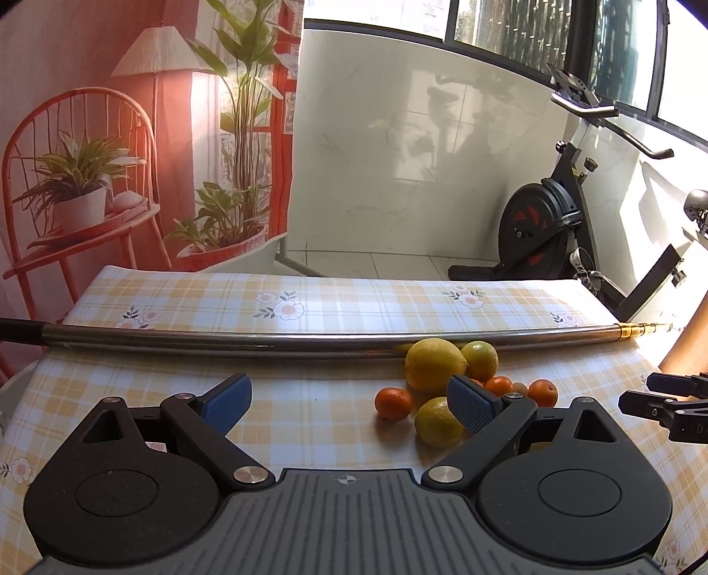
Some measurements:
Tell me by how much point (560, 74) is farther from the camera than point (313, 293).
A: 0.196 m
B: 0.378 m
C: 0.732 m
Answer: B
Along the viewing direction, how far away is point (267, 367)?
A: 0.035 m
B: 0.326 m
C: 0.074 m
D: 0.155 m
Answer: B
Point (553, 134) is how far from point (605, 305)?
A: 3.606 m
B: 1.794 m
C: 7.249 m
D: 0.893 m
Answer: D
Check the photo: how much farther is point (405, 61) than point (605, 305)?
A: 0.336 m
B: 0.190 m
Answer: B
Can you see whether point (553, 134) or point (173, 380) is farther from the camera?
A: point (553, 134)
B: point (173, 380)
Answer: A
